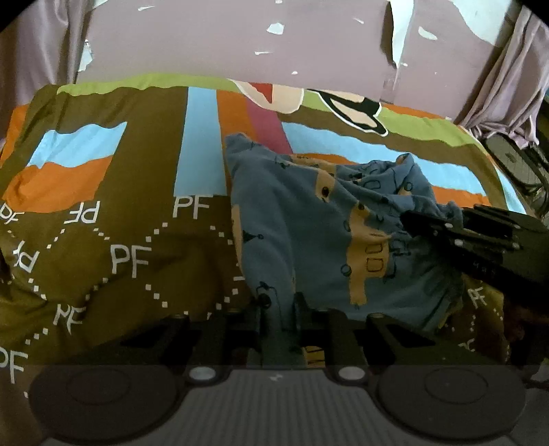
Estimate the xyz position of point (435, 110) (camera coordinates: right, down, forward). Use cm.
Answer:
(43.2, -34.5, 53.4)

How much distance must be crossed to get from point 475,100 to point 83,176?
3.040 ft

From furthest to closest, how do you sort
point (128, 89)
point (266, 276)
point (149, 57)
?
point (149, 57) > point (128, 89) > point (266, 276)

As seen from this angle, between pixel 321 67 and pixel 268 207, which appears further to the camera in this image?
pixel 321 67

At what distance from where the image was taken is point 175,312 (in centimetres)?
15.8

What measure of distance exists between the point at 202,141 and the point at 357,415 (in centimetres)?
27.5

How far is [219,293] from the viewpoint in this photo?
0.567 feet

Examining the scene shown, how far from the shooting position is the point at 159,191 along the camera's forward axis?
0.670ft

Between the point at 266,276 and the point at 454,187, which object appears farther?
the point at 454,187

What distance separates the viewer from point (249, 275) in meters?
0.147

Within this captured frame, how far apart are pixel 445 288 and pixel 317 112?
299 millimetres

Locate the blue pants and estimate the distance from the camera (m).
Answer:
(309, 223), 0.182 m

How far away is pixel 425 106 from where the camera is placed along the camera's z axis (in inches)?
20.30

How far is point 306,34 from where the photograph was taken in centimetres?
33.7

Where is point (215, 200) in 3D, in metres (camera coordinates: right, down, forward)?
(-0.053, -0.032, 0.213)

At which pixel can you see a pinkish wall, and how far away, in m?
(240, 45), 0.332 m

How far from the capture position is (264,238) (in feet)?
0.513

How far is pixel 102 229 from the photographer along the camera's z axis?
168mm

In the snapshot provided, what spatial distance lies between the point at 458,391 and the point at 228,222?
0.623 feet

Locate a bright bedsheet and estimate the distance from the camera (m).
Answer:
(103,240), 0.162 m
